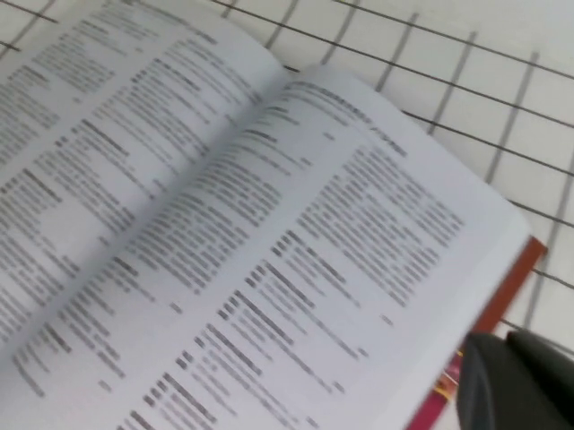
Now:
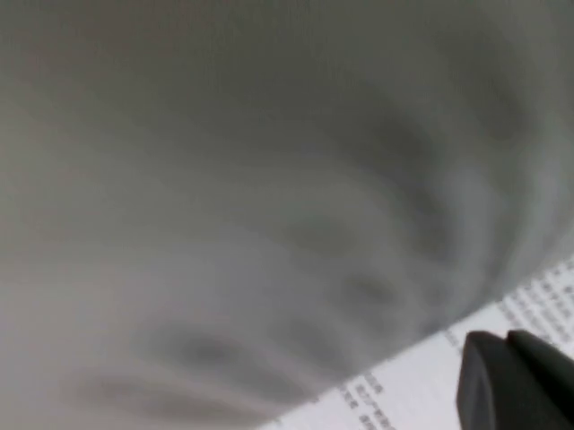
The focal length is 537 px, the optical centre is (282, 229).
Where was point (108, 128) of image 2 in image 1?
out of view
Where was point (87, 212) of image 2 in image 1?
out of view
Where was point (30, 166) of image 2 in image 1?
out of view
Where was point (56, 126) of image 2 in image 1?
out of view
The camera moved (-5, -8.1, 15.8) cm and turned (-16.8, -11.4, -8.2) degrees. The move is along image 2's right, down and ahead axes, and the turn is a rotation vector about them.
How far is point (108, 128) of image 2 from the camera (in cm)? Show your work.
Same point in image 1: out of view, so can't triangulate
Estimated depth ≈ 18.3 cm
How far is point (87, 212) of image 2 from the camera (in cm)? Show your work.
Same point in image 1: out of view, so can't triangulate
Estimated depth ≈ 19.1 cm
